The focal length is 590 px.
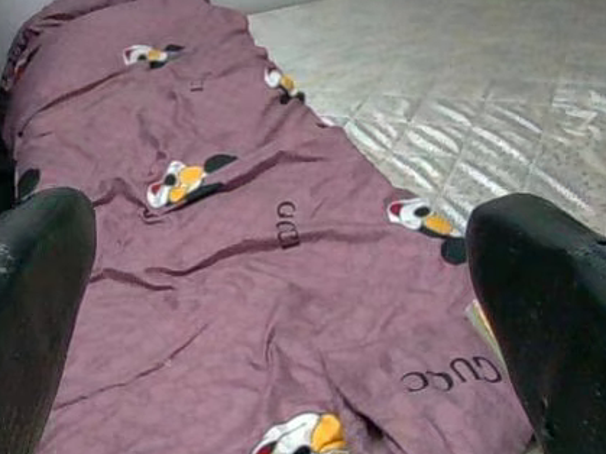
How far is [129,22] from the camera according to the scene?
1.194 metres

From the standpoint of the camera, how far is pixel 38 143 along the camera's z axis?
3.023 feet

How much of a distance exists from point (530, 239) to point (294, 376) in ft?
1.514

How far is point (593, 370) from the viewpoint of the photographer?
7.3 cm

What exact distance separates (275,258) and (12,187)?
26.30 inches

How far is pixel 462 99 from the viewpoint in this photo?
0.971m

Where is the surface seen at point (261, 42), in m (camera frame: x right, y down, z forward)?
(-0.092, -0.400, 1.246)

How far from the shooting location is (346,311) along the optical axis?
594 millimetres

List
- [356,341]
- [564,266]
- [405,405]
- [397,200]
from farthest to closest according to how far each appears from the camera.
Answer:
[397,200] > [356,341] > [405,405] > [564,266]

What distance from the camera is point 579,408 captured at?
7.6 cm

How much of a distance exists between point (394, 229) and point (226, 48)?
0.644 meters

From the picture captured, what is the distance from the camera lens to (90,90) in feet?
3.394

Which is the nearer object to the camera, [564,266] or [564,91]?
[564,266]

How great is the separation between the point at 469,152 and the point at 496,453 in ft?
1.603

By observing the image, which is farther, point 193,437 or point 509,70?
point 509,70

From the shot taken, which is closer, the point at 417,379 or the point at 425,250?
the point at 417,379

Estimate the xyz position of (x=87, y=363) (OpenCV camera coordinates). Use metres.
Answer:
(-0.205, 0.129, 0.552)

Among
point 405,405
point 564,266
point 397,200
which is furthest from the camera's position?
point 397,200

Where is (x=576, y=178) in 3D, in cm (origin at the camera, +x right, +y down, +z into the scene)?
(34.3, -6.3, 77.7)

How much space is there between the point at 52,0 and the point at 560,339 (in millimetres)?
1432

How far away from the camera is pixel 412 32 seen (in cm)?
122.4

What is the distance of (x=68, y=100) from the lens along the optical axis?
101.4 cm

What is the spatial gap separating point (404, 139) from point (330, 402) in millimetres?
487
